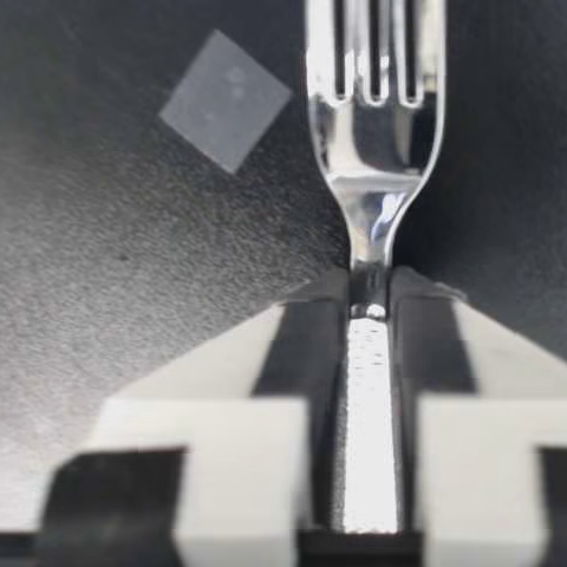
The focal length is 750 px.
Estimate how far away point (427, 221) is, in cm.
15.6
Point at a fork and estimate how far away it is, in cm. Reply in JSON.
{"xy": [371, 131], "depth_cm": 13.0}
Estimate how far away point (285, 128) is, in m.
0.150
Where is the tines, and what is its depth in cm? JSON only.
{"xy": [351, 47], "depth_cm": 12.6}
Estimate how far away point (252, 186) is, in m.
0.156
